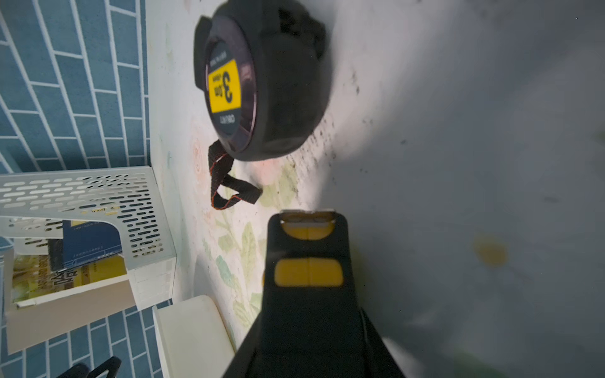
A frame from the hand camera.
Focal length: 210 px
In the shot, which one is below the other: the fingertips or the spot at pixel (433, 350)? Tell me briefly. In the shot, the spot at pixel (433, 350) is below the fingertips.
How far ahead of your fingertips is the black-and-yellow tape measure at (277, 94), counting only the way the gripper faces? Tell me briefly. 18 millimetres more.
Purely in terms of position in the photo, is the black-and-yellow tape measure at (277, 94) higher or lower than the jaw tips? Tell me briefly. The black-and-yellow tape measure at (277, 94) is higher in the photo.
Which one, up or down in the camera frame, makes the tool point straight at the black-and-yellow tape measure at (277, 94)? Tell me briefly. Go up.
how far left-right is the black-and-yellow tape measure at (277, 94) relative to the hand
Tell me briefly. It comes to 10 millimetres left.
